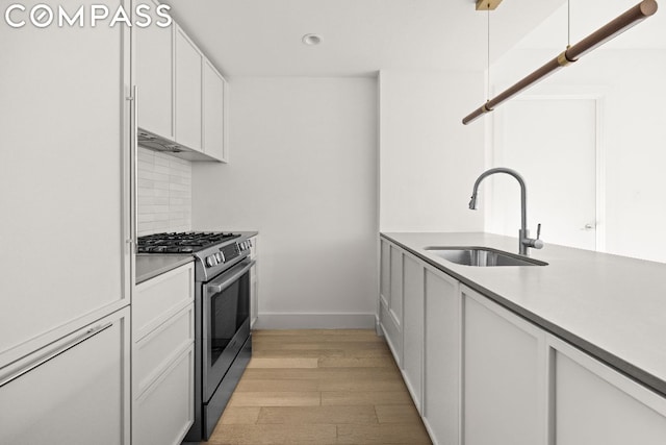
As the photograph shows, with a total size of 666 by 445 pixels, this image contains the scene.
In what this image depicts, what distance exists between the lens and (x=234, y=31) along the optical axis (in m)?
2.70

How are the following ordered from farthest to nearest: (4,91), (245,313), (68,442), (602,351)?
1. (245,313)
2. (68,442)
3. (4,91)
4. (602,351)

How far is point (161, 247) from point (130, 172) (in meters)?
0.81

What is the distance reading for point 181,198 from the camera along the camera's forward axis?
11.1 feet

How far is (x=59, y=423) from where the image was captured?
0.97 metres

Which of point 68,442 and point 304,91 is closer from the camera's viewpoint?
point 68,442

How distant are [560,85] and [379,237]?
86.5 inches

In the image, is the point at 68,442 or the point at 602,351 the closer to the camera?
the point at 602,351

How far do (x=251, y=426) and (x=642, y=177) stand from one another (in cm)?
396

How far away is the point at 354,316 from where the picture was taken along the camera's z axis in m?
3.66

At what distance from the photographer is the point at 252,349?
3.12 metres

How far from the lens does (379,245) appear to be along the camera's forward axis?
11.6 feet

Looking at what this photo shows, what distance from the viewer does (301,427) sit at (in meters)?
2.02

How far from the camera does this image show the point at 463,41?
2879mm

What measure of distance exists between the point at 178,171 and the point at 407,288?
2166 mm

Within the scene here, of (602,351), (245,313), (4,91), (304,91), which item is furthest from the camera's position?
(304,91)

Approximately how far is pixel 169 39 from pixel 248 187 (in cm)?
155

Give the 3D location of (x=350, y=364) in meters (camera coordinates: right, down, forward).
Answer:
(0.12, 1.01, 2.82)

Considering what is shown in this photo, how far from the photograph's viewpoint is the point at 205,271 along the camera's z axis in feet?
6.18

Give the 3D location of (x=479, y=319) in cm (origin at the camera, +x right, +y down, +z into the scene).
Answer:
(45, 30, 121)

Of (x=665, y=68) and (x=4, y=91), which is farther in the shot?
(x=665, y=68)

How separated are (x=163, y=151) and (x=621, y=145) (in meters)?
4.02

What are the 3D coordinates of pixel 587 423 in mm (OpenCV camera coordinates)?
(451, 356, 699)
